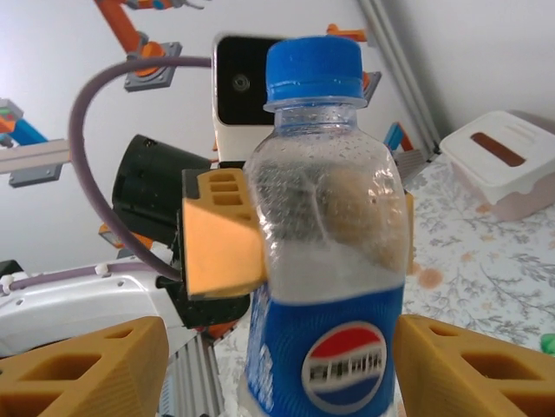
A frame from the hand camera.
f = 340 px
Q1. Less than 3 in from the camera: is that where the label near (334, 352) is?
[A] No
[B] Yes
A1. A

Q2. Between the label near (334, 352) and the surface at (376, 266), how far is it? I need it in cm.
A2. 2.7 cm

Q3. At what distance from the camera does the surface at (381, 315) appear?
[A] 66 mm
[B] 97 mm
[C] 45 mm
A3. B

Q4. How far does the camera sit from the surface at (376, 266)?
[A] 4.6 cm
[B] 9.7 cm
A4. B

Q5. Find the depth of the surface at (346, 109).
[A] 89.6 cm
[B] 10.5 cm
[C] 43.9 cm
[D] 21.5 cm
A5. B

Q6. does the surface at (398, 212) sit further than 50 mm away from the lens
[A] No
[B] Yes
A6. B

